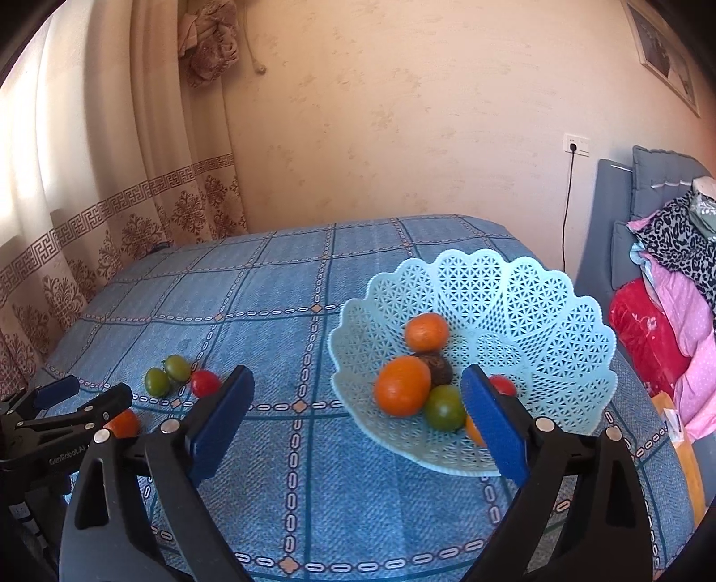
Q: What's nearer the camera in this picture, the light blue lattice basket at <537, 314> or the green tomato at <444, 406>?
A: the green tomato
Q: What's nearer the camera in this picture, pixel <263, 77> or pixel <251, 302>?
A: pixel <251, 302>
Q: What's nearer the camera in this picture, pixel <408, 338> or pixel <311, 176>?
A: pixel <408, 338>
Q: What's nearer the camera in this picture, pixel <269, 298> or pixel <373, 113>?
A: pixel <269, 298>
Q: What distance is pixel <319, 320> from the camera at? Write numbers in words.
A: thirty centimetres
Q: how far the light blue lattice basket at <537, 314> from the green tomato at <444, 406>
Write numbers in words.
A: fourteen centimetres
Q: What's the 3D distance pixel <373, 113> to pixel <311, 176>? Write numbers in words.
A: thirty-six centimetres
